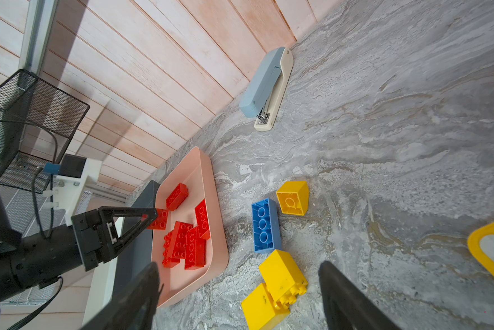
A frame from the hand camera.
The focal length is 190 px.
> One person says the blue brick located at (263, 224) is left of the red brick located at (160, 219) in the camera view; another says right. Which word did the mistaken person use: left or right?
Left.
> Which way should the red brick located at (160, 219) slide to reach the farther side edge of the photo, right or left?
Right.
